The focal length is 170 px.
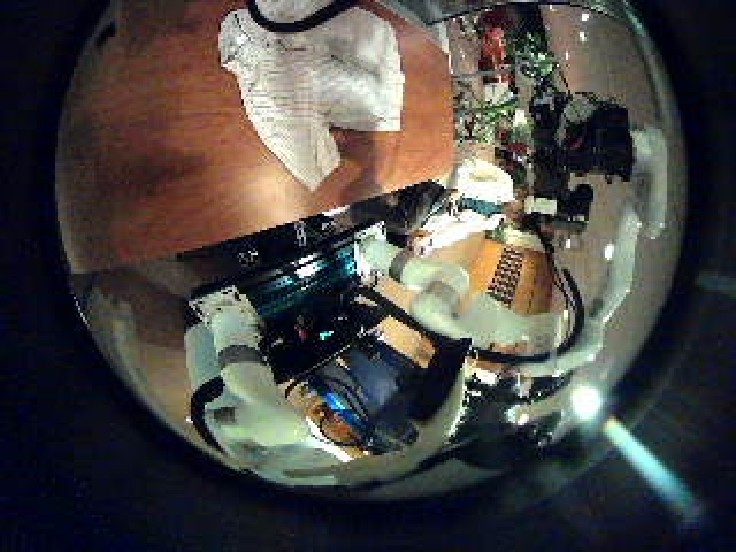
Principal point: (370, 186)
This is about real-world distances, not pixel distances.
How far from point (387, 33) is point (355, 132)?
0.336 metres

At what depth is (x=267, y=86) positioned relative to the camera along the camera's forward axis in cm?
24.8

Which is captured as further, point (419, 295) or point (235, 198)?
point (419, 295)

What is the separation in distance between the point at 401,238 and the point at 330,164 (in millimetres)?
884

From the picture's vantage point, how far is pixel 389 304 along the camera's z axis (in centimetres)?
34.5

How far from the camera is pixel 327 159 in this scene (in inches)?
13.58

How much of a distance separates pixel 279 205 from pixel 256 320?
1.053ft

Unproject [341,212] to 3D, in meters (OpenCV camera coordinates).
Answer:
(-0.203, 0.184, 1.195)

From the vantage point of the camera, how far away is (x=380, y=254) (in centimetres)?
49.0

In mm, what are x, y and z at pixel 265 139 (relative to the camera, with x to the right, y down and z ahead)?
(-180, -81, 265)

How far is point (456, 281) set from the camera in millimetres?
335

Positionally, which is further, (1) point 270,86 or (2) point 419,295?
(2) point 419,295

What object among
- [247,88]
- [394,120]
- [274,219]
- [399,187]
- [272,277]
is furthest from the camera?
[399,187]

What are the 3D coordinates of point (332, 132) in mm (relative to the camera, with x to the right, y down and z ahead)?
(-84, -118, 365)

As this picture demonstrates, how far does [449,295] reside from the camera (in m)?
0.306

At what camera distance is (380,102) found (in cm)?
44.0

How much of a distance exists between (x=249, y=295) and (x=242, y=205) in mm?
236

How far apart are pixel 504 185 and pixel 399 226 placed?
0.781m

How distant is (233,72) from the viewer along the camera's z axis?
0.206m

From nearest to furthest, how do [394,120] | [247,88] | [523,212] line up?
[247,88]
[394,120]
[523,212]

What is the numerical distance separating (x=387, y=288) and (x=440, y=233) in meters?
1.242

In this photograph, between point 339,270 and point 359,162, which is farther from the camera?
point 339,270

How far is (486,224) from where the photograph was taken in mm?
1061
